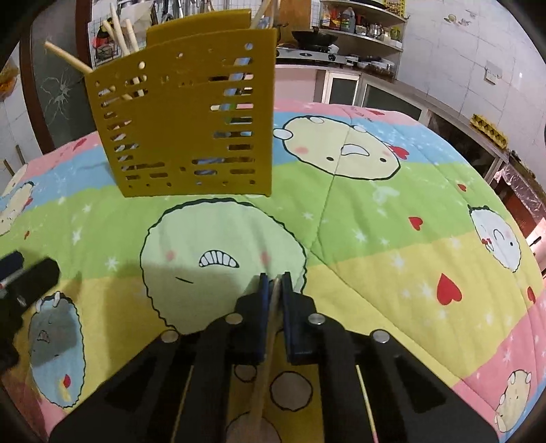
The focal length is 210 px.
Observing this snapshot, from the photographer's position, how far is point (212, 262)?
5.09 inches

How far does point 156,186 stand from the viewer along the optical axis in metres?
0.17

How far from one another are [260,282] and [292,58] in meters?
1.28

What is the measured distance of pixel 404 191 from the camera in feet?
0.58

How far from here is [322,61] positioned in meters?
1.01

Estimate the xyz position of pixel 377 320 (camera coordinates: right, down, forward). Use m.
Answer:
(0.062, 0.057, 0.105)

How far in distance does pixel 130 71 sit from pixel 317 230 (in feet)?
0.59

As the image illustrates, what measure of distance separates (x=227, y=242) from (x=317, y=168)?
115 mm

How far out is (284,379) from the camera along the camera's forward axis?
0.09m

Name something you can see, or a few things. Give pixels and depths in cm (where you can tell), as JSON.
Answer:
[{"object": "yellow slotted utensil holder", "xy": [191, 115], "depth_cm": 12.4}, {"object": "colourful quilt", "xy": [392, 222], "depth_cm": 15.1}, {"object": "wooden chopstick", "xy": [266, 357]}]

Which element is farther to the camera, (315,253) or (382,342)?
(315,253)

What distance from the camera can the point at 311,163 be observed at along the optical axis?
0.665ft

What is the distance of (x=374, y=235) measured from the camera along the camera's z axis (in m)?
0.14

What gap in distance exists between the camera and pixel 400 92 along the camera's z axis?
3.029 feet

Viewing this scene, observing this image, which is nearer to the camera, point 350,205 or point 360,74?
point 350,205

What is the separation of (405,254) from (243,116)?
0.15 metres

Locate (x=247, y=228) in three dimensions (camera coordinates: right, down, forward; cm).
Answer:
(-1.9, 0.3, 14.9)

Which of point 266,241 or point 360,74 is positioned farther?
point 360,74
